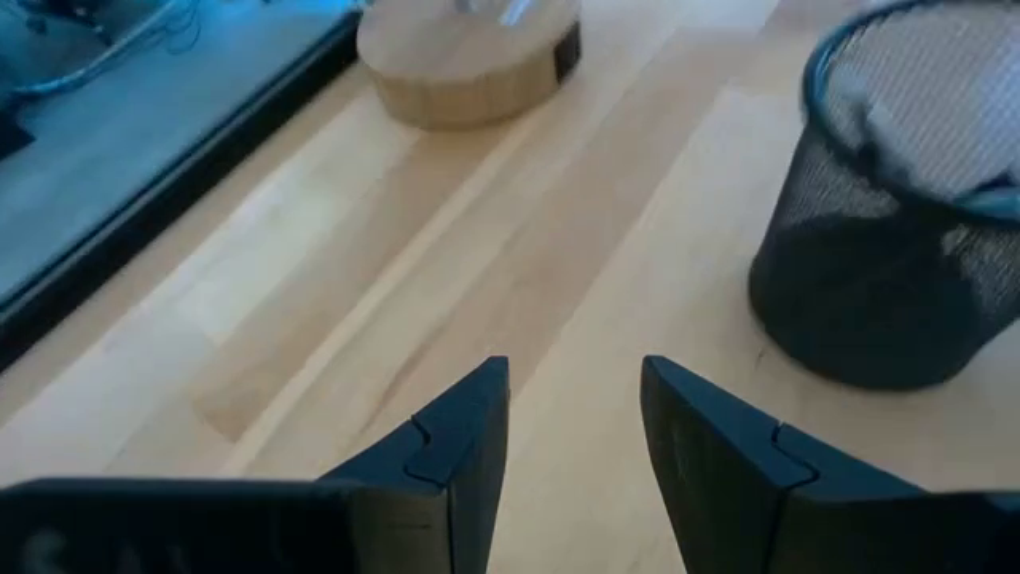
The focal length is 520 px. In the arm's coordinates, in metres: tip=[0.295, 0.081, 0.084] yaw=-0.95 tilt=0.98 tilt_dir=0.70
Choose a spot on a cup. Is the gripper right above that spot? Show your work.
Cup: pixel (893, 239)
Going straight down, the gripper lands at: (575, 500)
Gap right in the picture ~ 0.092 m
Gap up in the picture ~ 0.044 m
Picture right, in the arm's axes = (cos(yaw), sin(yaw)) = (cos(-0.95), sin(-0.95)) = (0.582, -0.813)
Picture up, in the arm's axes = (-sin(yaw), cos(yaw)) = (0.813, 0.582)
Move = gap right * picture right + gap up * picture up = 0.092 * (0.582, -0.813) + 0.044 * (0.813, 0.582) = (0.089, -0.049) m
Goal = tip + move = (0.295, 0.081) + (0.089, -0.049) = (0.384, 0.032) m
Distance to move = sqrt(0.089**2 + (-0.049)**2) = 0.102 m
Lined up (within 0.02 m)? 0.102 >= 0.02, so no
